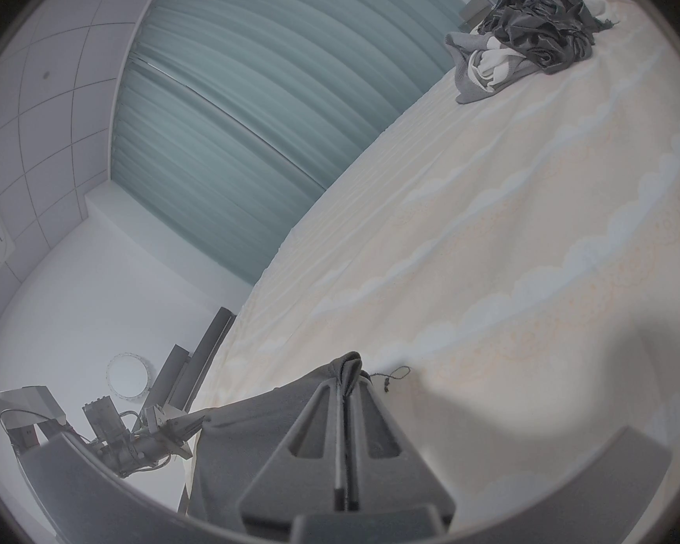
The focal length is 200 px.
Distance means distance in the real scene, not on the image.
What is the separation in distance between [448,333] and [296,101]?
5.393ft

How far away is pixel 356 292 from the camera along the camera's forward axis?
18.3cm

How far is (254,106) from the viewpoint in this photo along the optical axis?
117.4 centimetres

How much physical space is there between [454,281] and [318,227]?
20.43 inches

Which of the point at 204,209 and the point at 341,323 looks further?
the point at 204,209

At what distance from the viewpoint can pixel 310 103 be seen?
114.5cm

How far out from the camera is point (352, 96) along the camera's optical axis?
1.09 meters

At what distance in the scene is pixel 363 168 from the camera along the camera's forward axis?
0.64m

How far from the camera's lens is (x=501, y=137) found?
0.14 m

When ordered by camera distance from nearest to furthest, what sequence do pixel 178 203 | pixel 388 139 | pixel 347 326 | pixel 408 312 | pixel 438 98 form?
1. pixel 408 312
2. pixel 347 326
3. pixel 438 98
4. pixel 388 139
5. pixel 178 203

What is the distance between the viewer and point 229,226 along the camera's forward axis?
1.94 metres

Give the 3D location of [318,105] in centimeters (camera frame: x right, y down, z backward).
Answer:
(-14.9, -114.3, -115.0)

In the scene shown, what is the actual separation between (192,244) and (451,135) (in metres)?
2.84

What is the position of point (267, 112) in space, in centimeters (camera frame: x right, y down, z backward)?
(-52.8, -116.4, -120.6)

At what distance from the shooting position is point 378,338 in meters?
0.13

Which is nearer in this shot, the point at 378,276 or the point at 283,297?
the point at 378,276

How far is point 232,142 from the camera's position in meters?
1.36

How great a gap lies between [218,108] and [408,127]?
5.192 feet

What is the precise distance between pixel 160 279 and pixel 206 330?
83.9 cm

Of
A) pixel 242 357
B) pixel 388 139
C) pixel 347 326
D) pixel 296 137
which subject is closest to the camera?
pixel 347 326

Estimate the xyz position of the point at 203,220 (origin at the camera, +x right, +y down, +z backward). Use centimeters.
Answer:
(-149.4, -57.1, -193.1)

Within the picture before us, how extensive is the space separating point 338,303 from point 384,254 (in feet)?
0.21

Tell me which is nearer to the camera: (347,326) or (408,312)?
(408,312)
